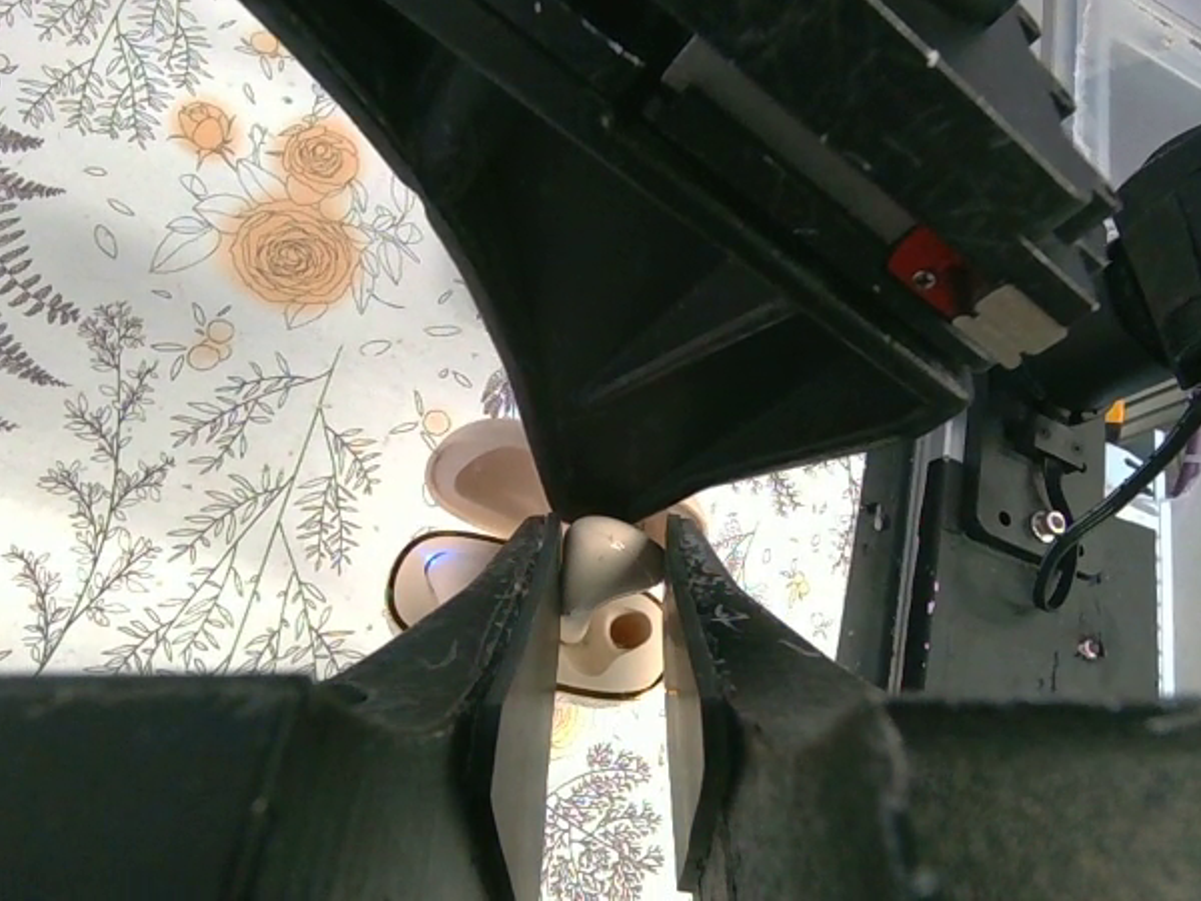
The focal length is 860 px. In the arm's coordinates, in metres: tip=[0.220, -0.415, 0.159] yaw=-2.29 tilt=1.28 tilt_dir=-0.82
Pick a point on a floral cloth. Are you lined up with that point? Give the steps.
Floral cloth: pixel (131, 351)
Going straight down, the gripper lands at: (608, 537)
Offset right in the picture ≈ -0.111 m
Offset up in the picture ≈ 0.085 m
Picture right, in the arm's axes = (cos(yaw), sin(yaw)) = (cos(-2.29), sin(-2.29)) = (-0.659, -0.752)
Picture up, in the arm's axes = (-sin(yaw), cos(yaw)) = (0.752, -0.659)
Move = offset right * picture right + offset up * picture up = -0.111 * (-0.659, -0.752) + 0.085 * (0.752, -0.659) = (0.137, 0.027) m
Goal = tip + move = (0.220, -0.415) + (0.137, 0.027) = (0.357, -0.388) m
Length of the move = sqrt(0.137^2 + 0.027^2) = 0.140 m
Lined up (within 0.02 m)? 0.140 >= 0.02, so no
